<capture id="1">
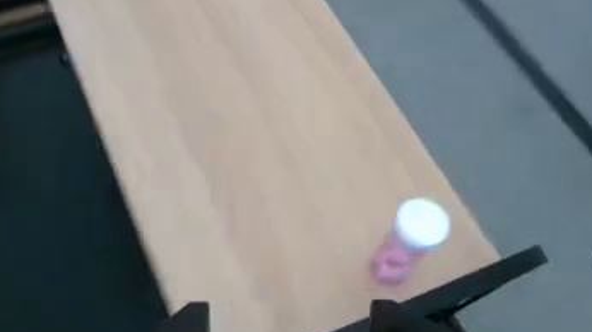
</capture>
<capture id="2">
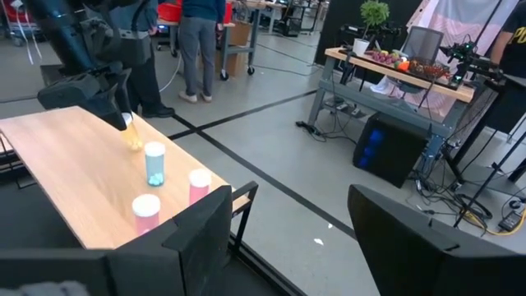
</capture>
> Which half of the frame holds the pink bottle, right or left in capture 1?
right
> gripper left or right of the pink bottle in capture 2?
right
